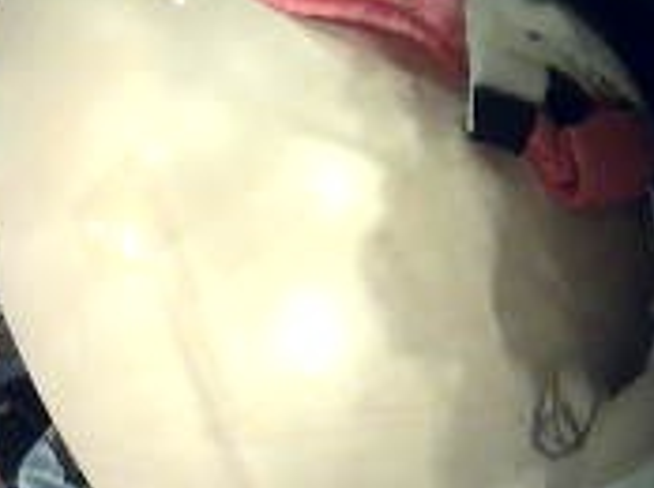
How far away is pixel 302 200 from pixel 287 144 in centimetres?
1.8

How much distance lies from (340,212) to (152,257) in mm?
75

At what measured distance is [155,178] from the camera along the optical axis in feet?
0.326

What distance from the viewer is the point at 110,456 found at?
0.118 meters

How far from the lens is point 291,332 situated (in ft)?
0.303

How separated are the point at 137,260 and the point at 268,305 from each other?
0.208 feet

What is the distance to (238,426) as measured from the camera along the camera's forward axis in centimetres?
9.7

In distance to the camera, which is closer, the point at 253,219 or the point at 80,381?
the point at 253,219

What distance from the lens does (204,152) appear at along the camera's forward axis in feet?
0.312

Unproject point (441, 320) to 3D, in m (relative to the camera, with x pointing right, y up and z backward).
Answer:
(0.035, -0.020, -0.085)

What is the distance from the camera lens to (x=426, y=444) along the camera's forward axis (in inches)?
3.35

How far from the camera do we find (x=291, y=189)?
9.1 cm

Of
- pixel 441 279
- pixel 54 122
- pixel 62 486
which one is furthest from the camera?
pixel 62 486

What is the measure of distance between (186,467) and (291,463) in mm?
66

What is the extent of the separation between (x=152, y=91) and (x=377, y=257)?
0.104m

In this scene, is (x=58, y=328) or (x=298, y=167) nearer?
(x=298, y=167)

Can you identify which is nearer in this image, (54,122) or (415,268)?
(415,268)

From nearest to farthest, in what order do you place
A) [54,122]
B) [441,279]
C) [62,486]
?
[441,279] < [54,122] < [62,486]

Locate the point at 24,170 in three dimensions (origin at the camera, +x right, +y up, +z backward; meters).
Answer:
(-0.186, 0.070, -0.119)

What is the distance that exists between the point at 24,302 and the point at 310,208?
22.8 centimetres

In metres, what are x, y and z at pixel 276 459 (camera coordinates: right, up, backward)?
(-0.013, -0.088, -0.095)

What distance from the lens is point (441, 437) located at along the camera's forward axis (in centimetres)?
8.4

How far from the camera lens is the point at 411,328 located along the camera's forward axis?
86 mm
